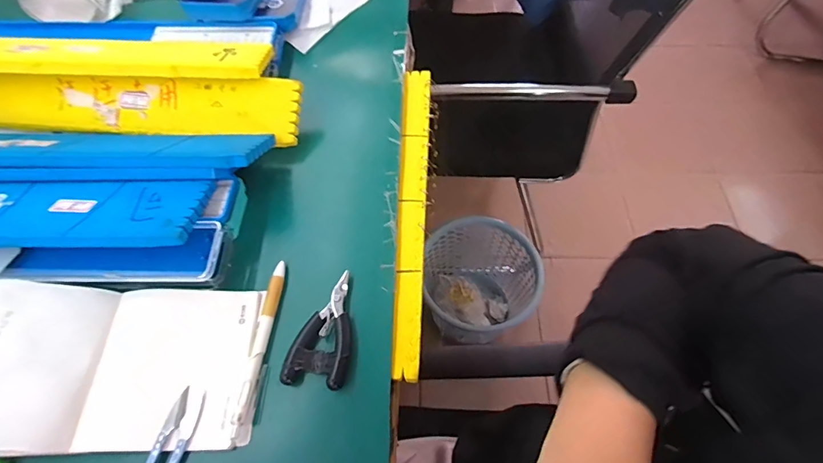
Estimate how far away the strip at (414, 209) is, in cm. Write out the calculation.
Edges: (418, 71), (403, 380)
Physical size parallel to the image plane ≈ 30.3 cm
Size in the image = √((418 − 403)² + (380 − 71)²) = 309 px
Focal length ≈ 440 px
Distance = focal length × physical size ÷ size in the image = 440 × 30.3 ÷ 309 = 43.1 cm
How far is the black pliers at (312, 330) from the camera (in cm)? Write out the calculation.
Edges: (347, 270), (283, 384)
Physical size parallel to the image plane ≈ 10.7 cm
Size in the image = √((347 − 283)² + (384 − 270)²) = 131 px
Distance = focal length × physical size ÷ size in the image = 440 × 10.7 ÷ 131 = 35.9 cm
